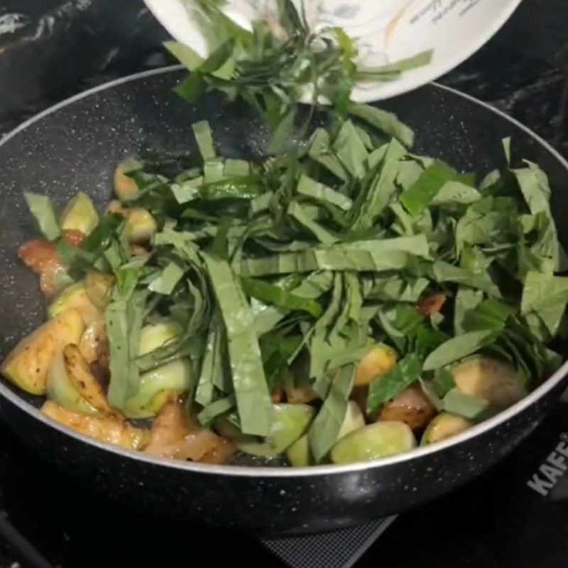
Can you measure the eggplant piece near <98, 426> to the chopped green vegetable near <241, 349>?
roughly 7.0 centimetres

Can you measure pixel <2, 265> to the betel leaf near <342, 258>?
roughly 18.0 centimetres

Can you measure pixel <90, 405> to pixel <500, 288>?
roughly 19.9 centimetres

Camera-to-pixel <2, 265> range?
roughly 69.5 centimetres

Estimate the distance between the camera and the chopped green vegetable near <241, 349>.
roughly 60.1 centimetres

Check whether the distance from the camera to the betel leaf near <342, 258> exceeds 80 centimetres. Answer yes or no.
no

